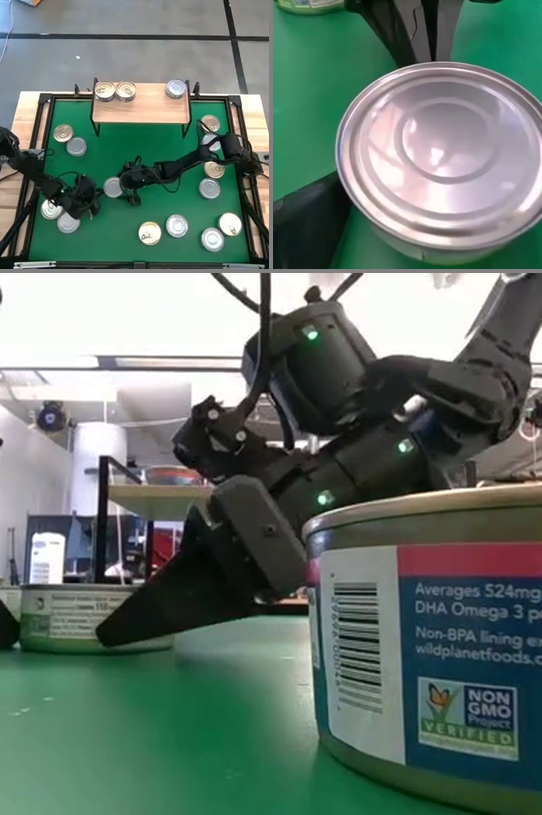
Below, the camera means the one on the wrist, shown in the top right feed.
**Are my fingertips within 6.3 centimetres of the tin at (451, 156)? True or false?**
True.

